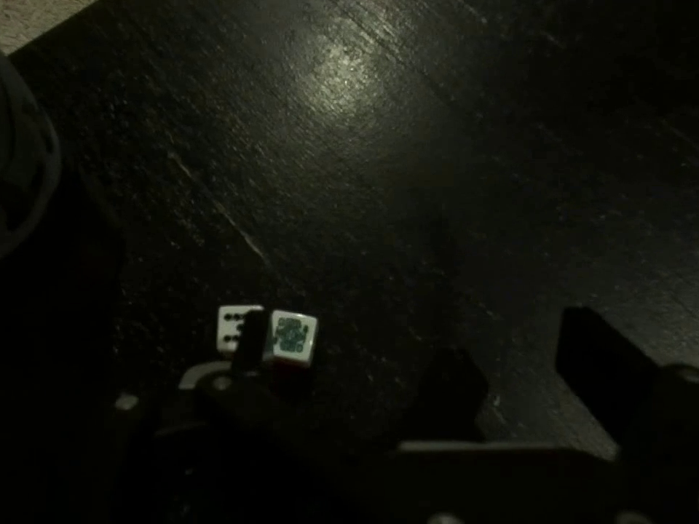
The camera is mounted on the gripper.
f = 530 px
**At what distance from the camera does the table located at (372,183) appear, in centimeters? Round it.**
22 cm

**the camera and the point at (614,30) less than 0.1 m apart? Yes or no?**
no

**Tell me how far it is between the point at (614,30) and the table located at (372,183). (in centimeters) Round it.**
13 cm

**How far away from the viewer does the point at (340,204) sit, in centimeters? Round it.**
21 cm

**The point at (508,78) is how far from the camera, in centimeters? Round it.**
24 cm

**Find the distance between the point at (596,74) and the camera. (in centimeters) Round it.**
24 cm

